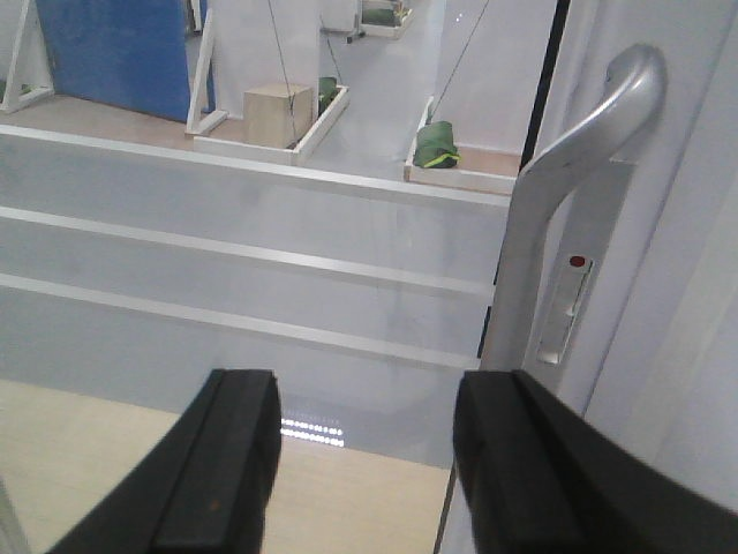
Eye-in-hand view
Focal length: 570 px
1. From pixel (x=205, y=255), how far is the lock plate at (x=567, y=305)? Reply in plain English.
~10.5 inches
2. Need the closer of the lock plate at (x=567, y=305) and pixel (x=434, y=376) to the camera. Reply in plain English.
The lock plate at (x=567, y=305) is closest.
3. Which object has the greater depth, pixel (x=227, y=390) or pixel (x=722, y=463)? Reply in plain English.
pixel (x=722, y=463)
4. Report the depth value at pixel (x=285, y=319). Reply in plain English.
Depth: 17.5 inches.
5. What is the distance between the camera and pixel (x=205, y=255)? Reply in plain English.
It's roughly 17.2 inches from the lens.
